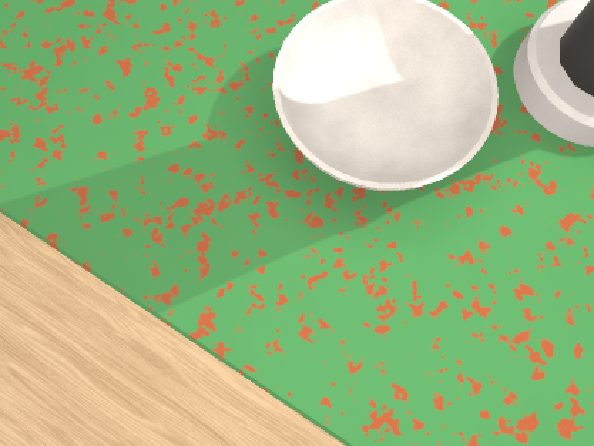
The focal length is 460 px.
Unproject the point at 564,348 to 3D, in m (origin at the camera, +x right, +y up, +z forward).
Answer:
(0.138, -0.065, 0.235)

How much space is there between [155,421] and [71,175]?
0.64 m

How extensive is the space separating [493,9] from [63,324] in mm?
816

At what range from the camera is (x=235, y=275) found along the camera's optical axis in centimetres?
24.4

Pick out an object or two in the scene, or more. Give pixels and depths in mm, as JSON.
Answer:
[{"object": "bowl", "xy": [385, 90], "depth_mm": 278}]

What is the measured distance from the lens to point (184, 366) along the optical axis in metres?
0.80

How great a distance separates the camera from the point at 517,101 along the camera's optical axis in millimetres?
282

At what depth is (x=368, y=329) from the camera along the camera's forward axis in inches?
9.28

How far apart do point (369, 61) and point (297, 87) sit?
50 mm

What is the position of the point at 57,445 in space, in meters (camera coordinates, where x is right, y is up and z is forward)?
(-0.405, -0.377, 0.756)

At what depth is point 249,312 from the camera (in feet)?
0.78

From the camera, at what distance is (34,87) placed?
278 mm

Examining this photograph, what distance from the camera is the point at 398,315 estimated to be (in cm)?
23.9

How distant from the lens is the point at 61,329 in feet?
2.69
